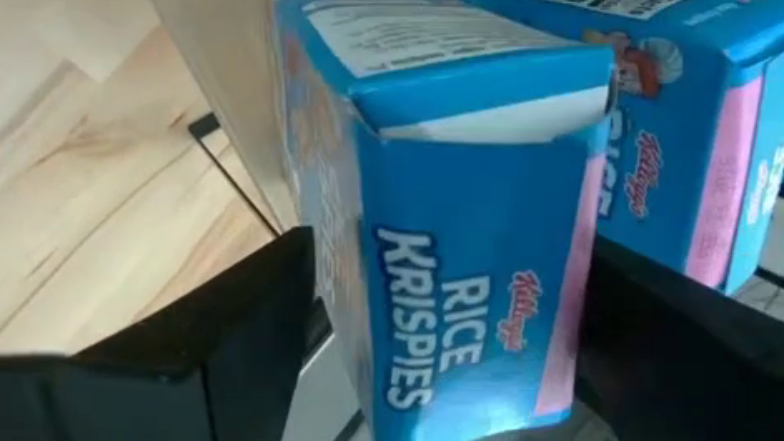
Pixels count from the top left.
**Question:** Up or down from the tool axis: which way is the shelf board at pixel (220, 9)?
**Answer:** It's up.

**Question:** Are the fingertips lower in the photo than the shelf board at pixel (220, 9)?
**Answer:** Yes.

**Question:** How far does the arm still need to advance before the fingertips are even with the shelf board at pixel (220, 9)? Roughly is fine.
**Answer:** Around 0.08 metres to go.

